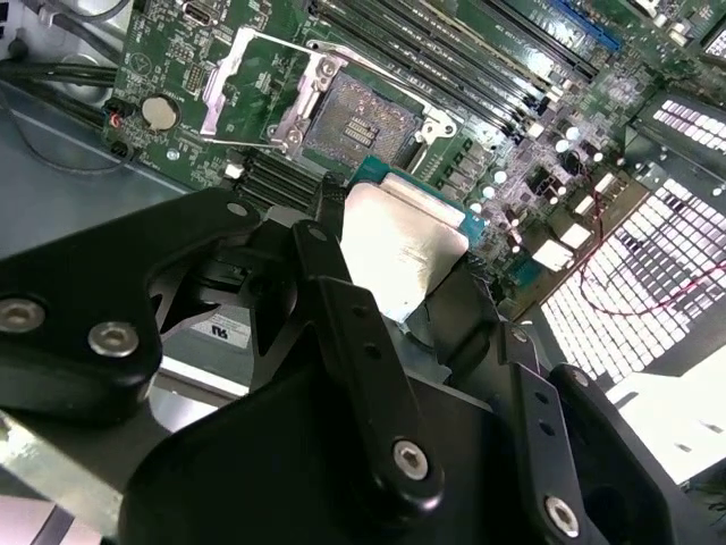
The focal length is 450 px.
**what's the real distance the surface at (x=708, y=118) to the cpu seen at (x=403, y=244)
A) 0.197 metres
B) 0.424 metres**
A) 0.197 metres

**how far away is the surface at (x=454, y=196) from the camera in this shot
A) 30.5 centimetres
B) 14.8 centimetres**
A) 30.5 centimetres

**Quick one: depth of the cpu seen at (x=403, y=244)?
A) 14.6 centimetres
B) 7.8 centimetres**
A) 14.6 centimetres

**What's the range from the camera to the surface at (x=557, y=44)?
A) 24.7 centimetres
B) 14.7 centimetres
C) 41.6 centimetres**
A) 24.7 centimetres

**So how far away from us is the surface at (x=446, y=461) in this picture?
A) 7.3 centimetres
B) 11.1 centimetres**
A) 7.3 centimetres

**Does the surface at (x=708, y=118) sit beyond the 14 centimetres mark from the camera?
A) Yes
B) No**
A) Yes

